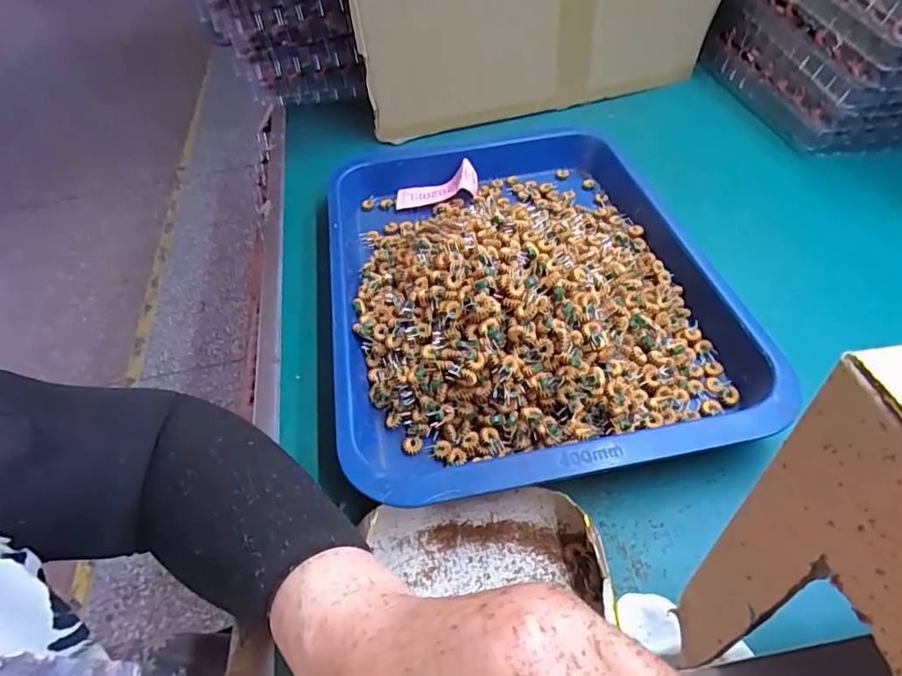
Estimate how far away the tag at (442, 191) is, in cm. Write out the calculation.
Edges: (396, 193), (477, 175)
Real span ≈ 8.5 cm
Span in the image = √((477 − 396)² + (193 − 175)²) = 83 px
Focal length ≈ 530 px
Depth = focal length × real span / span in the image = 530 × 8.5 / 83 = 54.3 cm
